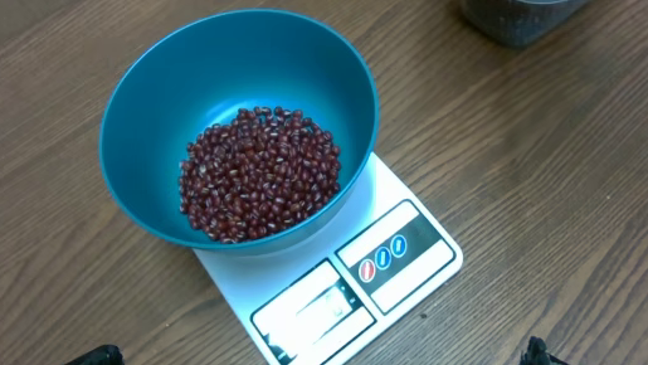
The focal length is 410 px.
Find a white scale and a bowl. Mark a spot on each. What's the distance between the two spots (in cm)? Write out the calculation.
White scale: pixel (316, 295), depth ≈ 28.2 cm
Bowl: pixel (252, 58), depth ≈ 29.8 cm
Difference across the image ≈ 17.7 cm
Depth difference = 29.8 − 28.2 = 1.6 cm
Total distance = √(difference across the image² + depth difference²) = √(17.7² + 1.6²) = 17.8 cm
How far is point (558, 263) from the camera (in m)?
0.295
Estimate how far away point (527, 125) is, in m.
0.339
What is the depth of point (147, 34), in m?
0.415
